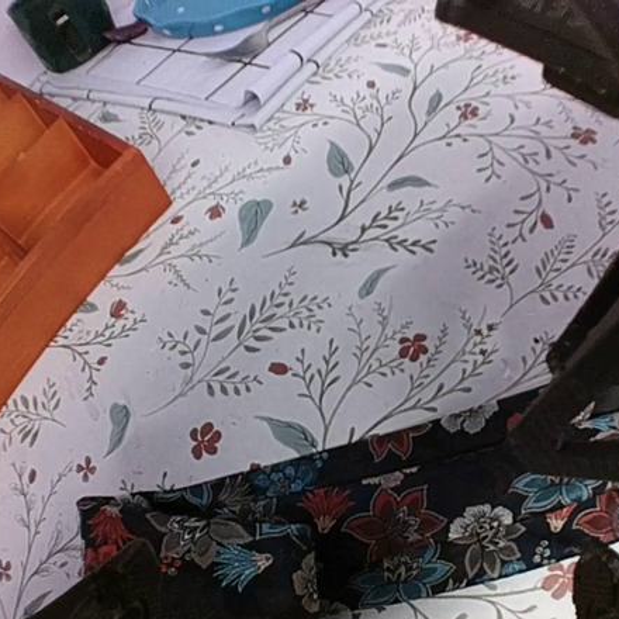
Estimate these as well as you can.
The blue dotted plate at (180, 20): lateral and vertical shift needed to align the TCP?
1: 15.3 centimeters to the right, 18.1 centimeters up 2: 15.3 centimeters to the right, 18.1 centimeters down 3: 15.3 centimeters to the left, 18.1 centimeters down 4: 15.3 centimeters to the left, 18.1 centimeters up
4
how far forward along the gripper's axis is the fabric at (428, 509) relative to the finger tips
1: 14.5 centimeters 2: 6.7 centimeters
2
Work out how far the blue dotted plate at (180, 20) is from the camera's viewpoint.
1: 15.2 centimeters 2: 22.0 centimeters 3: 31.8 centimeters
3
